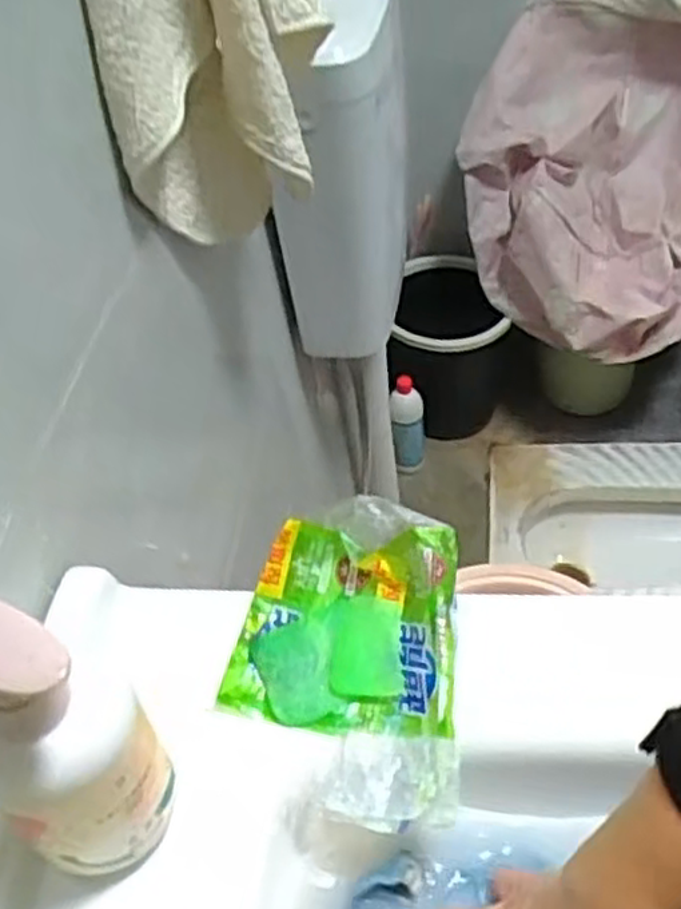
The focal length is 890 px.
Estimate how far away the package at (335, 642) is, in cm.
44.7
